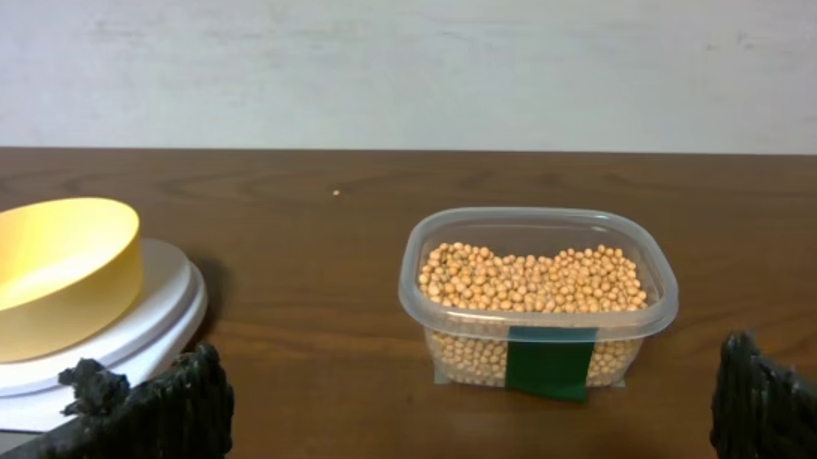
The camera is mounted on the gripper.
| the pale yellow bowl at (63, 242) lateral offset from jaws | left: 27.1 cm |
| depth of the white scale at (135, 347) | 28.0 cm |
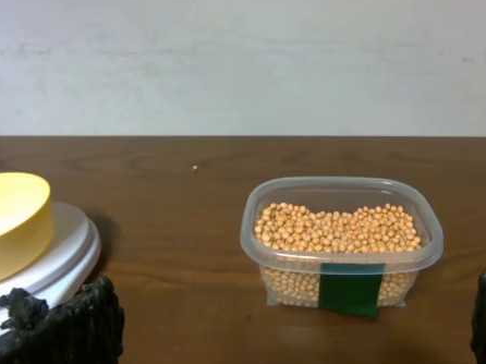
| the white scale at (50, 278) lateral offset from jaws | left: 19.2 cm |
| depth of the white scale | 27.9 cm |
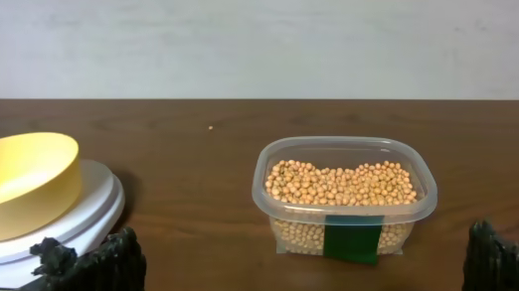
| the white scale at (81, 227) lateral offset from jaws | left: 19.2 cm |
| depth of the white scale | 28.1 cm |
